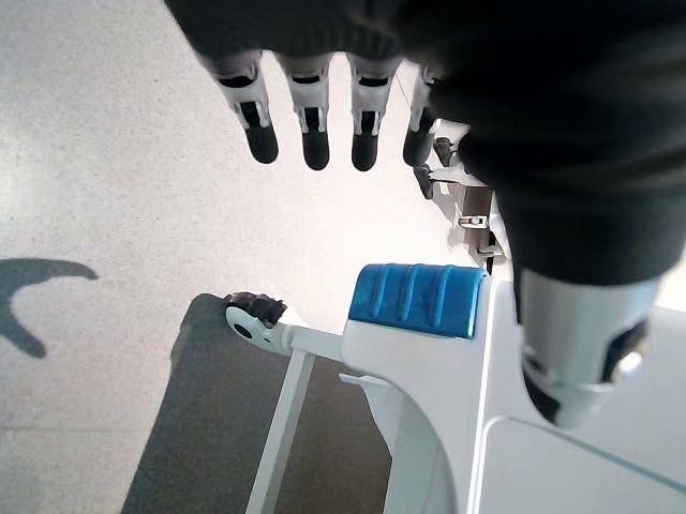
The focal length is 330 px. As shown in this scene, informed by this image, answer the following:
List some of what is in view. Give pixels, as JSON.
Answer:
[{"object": "blue pedal", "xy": [416, 301]}]

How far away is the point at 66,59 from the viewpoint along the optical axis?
0.443m

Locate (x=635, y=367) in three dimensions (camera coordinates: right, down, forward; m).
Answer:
(0.153, 0.049, 0.182)

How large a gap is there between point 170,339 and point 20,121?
0.338m

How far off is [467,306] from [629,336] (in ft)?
0.555

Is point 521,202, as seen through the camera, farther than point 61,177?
No

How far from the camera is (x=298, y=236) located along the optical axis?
2.453 feet

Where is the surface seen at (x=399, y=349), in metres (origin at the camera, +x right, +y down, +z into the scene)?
(0.036, 0.054, 0.251)

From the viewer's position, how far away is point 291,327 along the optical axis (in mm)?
544

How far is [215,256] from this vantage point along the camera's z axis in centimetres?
59.2

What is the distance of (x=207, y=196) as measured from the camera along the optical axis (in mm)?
585

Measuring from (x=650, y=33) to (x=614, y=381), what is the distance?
7.4 cm

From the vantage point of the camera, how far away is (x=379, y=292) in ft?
0.928

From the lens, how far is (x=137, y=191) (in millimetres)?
502

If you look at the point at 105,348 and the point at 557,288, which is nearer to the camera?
the point at 557,288

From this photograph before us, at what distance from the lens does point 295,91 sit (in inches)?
6.23

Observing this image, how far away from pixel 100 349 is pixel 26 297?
105mm
